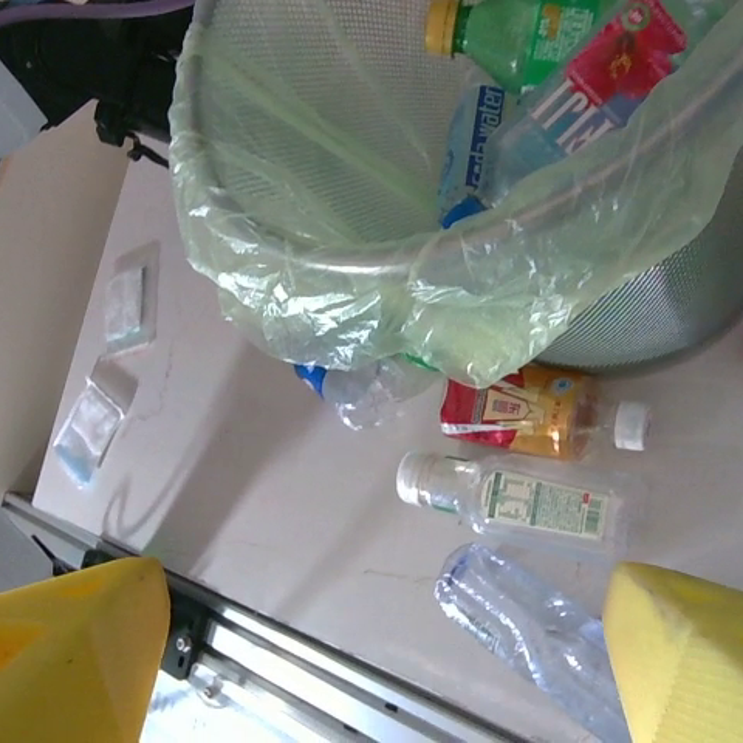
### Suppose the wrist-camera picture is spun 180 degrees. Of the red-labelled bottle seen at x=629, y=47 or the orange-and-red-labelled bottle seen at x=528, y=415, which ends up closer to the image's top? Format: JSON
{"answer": "the orange-and-red-labelled bottle"}

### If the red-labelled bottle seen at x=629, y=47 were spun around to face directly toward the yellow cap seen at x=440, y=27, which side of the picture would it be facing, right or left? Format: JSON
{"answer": "left"}

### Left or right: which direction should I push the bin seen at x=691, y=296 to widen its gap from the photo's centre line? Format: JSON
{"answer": "right"}

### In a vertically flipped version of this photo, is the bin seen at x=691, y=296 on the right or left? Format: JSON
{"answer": "right"}

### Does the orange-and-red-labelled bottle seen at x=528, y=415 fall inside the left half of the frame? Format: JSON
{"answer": "no"}

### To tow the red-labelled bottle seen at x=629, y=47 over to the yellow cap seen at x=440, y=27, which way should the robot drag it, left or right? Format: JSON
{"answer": "left"}

